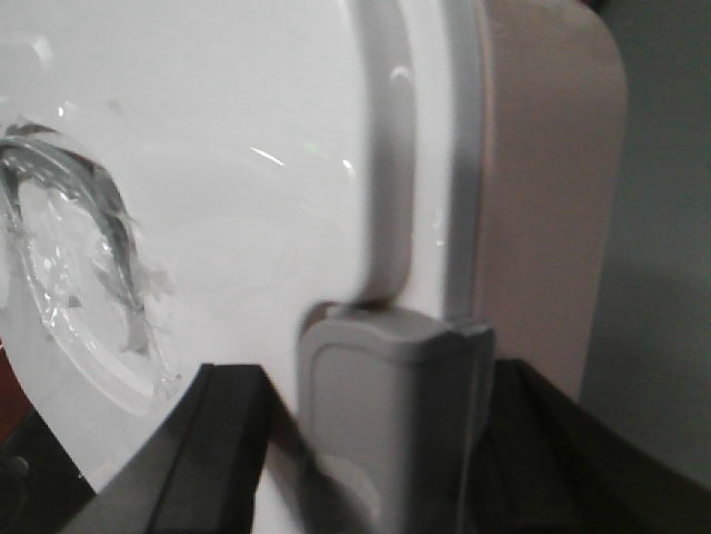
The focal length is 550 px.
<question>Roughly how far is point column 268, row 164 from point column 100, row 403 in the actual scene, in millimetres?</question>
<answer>Approximately 179 millimetres.</answer>
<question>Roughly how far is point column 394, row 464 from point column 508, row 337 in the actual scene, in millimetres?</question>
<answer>Approximately 33 millimetres.</answer>
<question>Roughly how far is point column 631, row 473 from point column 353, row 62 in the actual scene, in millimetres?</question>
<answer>Approximately 67 millimetres.</answer>
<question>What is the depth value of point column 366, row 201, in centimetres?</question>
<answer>About 8.4 centimetres from the camera.</answer>
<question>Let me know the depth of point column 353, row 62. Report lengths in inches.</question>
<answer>About 3.1 inches.</answer>
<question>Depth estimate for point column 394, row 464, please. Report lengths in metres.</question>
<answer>That's 0.086 metres.</answer>
